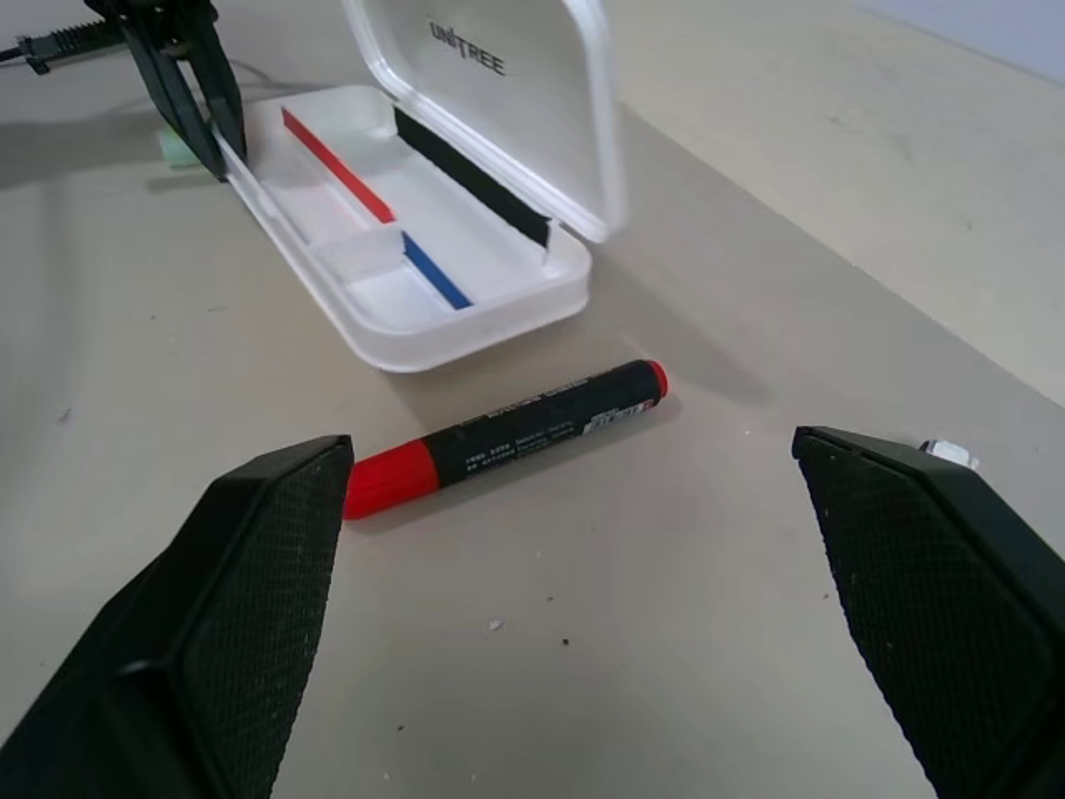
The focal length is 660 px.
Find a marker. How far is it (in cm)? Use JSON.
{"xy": [508, 438], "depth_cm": 21.3}
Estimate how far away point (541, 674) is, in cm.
17.4
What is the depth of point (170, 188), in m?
0.321
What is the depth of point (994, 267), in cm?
32.9
